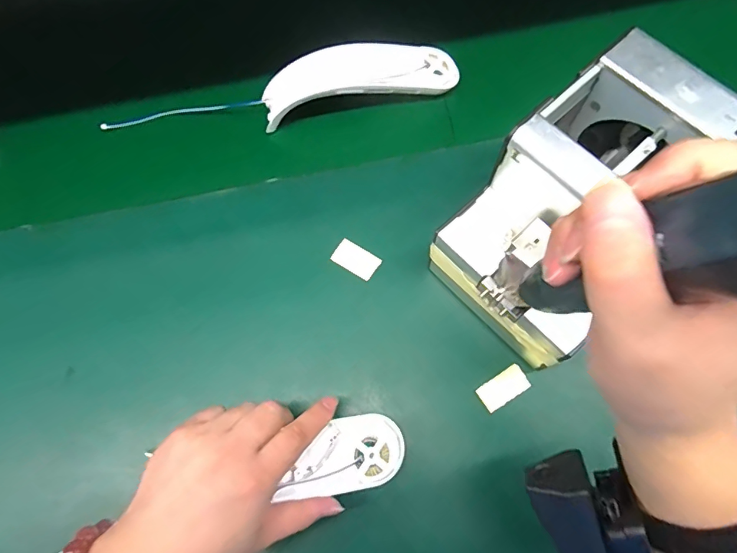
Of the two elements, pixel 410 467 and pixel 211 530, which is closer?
pixel 211 530

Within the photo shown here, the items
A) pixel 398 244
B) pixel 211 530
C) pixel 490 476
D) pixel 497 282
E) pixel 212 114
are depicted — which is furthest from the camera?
pixel 212 114

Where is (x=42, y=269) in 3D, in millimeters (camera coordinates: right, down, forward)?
(-319, -7, 450)

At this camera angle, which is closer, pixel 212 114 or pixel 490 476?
pixel 490 476

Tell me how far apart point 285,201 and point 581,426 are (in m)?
0.315

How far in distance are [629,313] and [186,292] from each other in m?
0.392

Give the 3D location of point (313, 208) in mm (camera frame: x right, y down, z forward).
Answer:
(-51, -63, 427)

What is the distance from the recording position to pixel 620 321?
14.7 centimetres

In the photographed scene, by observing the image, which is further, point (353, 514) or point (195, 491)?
point (353, 514)

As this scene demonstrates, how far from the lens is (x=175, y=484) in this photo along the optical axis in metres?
0.287

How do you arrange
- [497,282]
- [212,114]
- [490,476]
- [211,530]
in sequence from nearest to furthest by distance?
[211,530] < [497,282] < [490,476] < [212,114]

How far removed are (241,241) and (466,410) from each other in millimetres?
251

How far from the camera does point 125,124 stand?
0.487 meters

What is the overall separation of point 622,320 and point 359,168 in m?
0.332

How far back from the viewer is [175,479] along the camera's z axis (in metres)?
0.288

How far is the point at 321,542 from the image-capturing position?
352mm

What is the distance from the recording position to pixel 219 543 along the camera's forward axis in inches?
11.00

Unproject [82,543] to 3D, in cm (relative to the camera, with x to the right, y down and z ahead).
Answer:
(-17.8, 16.7, 28.6)

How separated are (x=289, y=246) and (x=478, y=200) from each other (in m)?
0.178

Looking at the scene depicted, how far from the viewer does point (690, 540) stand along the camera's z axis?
205 millimetres

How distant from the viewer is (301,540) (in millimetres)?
354

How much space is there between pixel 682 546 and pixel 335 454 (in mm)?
208

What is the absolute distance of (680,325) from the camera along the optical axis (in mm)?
149
